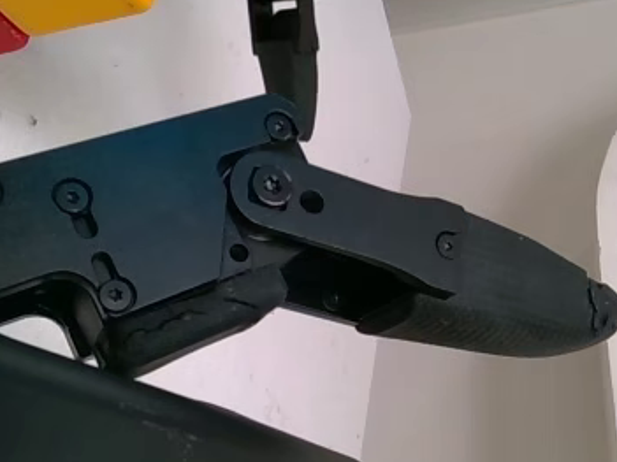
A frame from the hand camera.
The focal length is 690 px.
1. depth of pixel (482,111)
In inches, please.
62.3
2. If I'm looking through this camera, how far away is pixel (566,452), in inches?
39.4
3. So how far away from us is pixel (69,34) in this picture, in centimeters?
31.8
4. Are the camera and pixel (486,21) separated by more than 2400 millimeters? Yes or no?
no
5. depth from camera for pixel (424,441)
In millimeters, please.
1092
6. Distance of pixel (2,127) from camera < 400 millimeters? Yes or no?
yes
